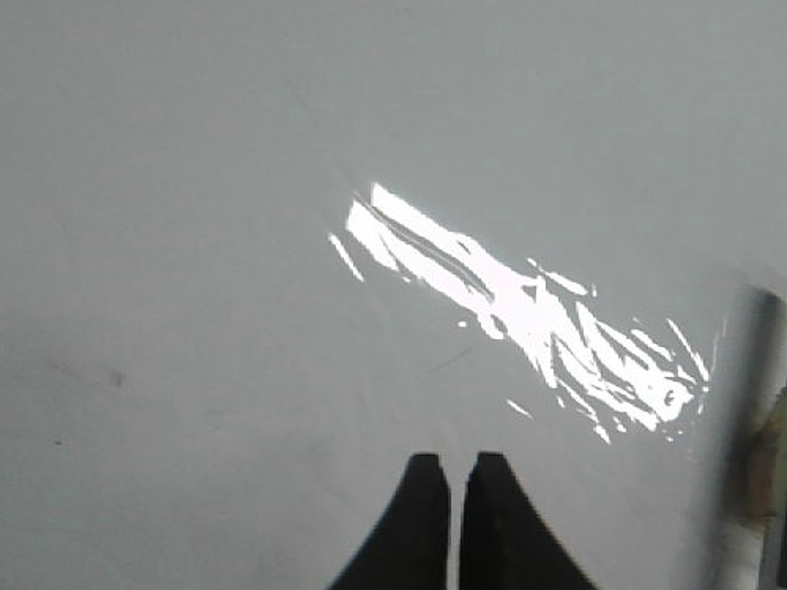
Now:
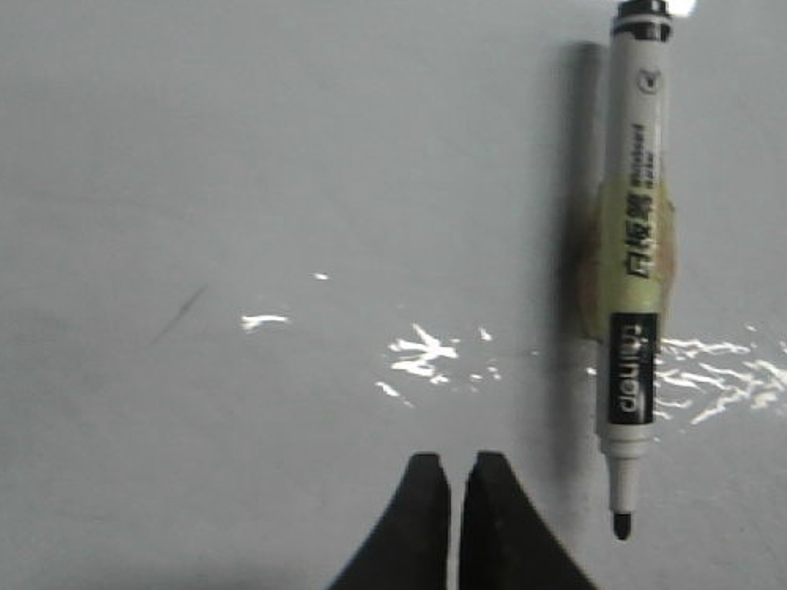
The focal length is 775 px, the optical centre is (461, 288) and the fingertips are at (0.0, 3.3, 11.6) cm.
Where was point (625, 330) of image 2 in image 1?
out of view
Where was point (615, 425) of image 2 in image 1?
[784, 589]
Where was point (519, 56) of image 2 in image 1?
[725, 281]
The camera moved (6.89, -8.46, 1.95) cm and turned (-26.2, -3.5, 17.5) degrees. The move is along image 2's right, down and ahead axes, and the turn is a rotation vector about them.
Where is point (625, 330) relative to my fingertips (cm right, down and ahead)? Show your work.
Match in image 1: out of view, so can't triangulate
Depth: about 19.8 cm
Right of the camera = (x - centre x) * depth / focal length = (625 - 461) * 19.8 / 775 = 4.2 cm
Down from the camera = (y - centre y) * depth / focal length = (330 - 288) * 19.8 / 775 = 1.1 cm
From the fingertips = (right, down, depth) - fingertips = (4.2, 1.1, 19.8) - (0.0, 3.3, 11.6) = (4.2, -2.2, 8.2) cm
Between the fingers? no
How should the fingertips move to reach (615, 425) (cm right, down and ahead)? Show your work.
Match in image 1: (784, 589)
Lens distortion: small
With the camera's turn undone = (784, 589) rotated by (26.2, 3.5, -17.5) degrees = (849, 113)
Parallax in y = 113 - 425 = -312 px
Pixels from centre = 113 - 288 = -175 px
Depth = (focal length * move down - pixels from centre * move ahead) / parallax = (775 * (-8.46) - (-175) * 1.95) / (-312) = (-6556.5 - (-341.25)) / (-312) = -6215.25 / (-312) = 19.9 cm
Right of the camera = (x - centre x) * depth / focal length = (615 - 461) * 19.9 / 775 = 4.0 cm
Down from the camera = (y - centre y) * depth / focal length = (425 - 288) * 19.9 / 775 = 3.5 cm
From the fingertips = (right, down, depth) - fingertips = (4.0, 3.5, 19.9) - (0.0, 3.3, 11.6) = (4.0, 0.2, 8.3) cm
Between the fingers? no
